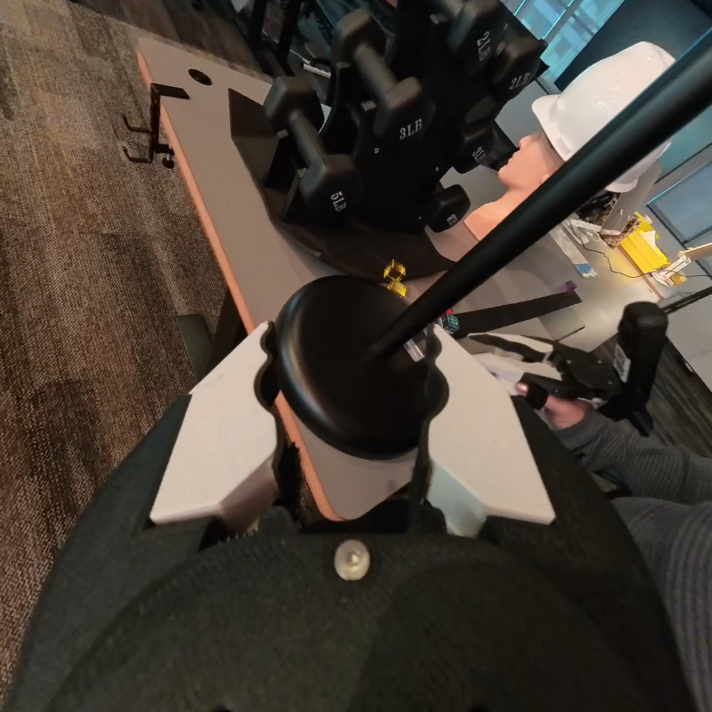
Question: Which has the larger distance to the camera, point (568, 388) or point (571, 243)?
Answer: point (571, 243)

Question: Which is the more distant of point (88, 125) and point (10, 335)?
Answer: point (88, 125)

Question: is point (205, 274) closer than 60 in to the camera
Answer: yes

Question: Point (281, 382) is how far from the camera?
Answer: ~12.1 in

Question: distance camera point (277, 489)
Answer: ~2.9 in

